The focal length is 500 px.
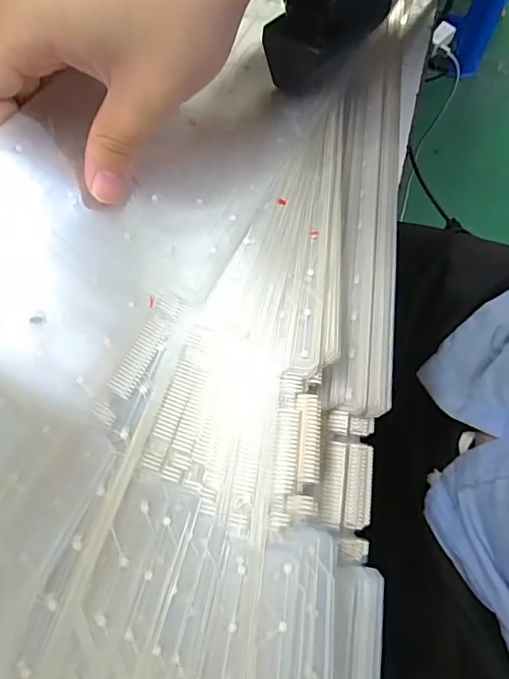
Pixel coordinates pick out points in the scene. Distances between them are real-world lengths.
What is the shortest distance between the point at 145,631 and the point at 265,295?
133mm

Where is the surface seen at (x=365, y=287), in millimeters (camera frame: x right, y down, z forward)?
(54, -27, 247)

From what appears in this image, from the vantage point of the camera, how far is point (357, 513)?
231mm

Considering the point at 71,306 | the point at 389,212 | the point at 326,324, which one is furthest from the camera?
the point at 389,212

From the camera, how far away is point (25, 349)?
18.7cm

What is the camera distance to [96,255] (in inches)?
8.13

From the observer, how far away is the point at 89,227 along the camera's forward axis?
207 millimetres

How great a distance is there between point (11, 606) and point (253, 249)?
0.520 ft

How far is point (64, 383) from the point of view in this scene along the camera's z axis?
0.631ft

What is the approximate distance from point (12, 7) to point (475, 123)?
5.137ft

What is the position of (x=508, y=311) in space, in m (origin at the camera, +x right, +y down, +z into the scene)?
(0.219, -0.027, 0.442)

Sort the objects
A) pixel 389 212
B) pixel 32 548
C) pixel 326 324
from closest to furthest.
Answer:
pixel 32 548
pixel 326 324
pixel 389 212

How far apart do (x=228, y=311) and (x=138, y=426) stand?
0.059 metres

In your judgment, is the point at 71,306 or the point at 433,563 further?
the point at 433,563

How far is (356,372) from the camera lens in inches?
9.28

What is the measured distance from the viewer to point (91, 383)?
0.645 ft

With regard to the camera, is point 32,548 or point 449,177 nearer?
point 32,548

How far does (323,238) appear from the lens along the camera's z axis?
0.228m

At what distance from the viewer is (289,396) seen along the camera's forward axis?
0.210 m

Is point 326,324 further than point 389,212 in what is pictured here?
No

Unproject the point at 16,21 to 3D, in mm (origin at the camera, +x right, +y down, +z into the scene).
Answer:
(-82, -110, 154)

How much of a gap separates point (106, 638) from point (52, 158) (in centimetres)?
18.3

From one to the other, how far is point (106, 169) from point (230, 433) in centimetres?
12.3
